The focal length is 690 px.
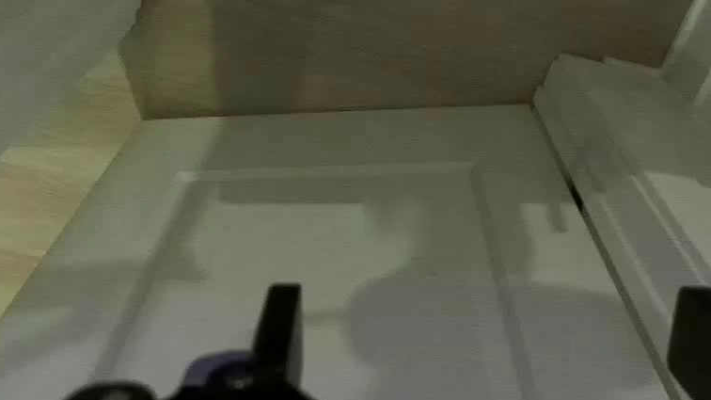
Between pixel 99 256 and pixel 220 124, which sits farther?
pixel 220 124

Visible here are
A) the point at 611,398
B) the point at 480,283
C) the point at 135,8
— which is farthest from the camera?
the point at 135,8

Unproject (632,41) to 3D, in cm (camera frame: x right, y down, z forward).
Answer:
(50.5, -28.7, 127.7)

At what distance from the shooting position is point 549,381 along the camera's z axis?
0.731 metres

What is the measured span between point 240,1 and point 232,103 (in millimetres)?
206

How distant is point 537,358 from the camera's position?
2.506 ft

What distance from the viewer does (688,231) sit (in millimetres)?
817

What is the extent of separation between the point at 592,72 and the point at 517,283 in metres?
0.539

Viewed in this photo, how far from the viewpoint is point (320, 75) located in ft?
4.369

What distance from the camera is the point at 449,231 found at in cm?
100.1

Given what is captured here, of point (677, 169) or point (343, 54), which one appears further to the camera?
point (343, 54)

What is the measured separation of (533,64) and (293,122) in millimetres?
466

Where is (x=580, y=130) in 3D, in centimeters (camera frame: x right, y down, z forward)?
(36.5, -11.2, 112.6)

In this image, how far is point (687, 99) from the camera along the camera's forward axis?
3.874 ft

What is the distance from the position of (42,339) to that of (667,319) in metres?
0.724

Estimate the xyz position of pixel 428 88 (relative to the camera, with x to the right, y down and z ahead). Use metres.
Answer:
(0.140, -0.213, 1.341)

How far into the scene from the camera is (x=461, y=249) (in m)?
0.957

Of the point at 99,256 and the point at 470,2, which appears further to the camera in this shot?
the point at 470,2

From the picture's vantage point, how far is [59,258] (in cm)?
95.5

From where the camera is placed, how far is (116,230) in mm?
1026

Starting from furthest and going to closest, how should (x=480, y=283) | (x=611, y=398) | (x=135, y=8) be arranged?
(x=135, y=8) > (x=480, y=283) > (x=611, y=398)

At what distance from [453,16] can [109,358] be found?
836 millimetres

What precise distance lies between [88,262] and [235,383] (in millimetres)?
910
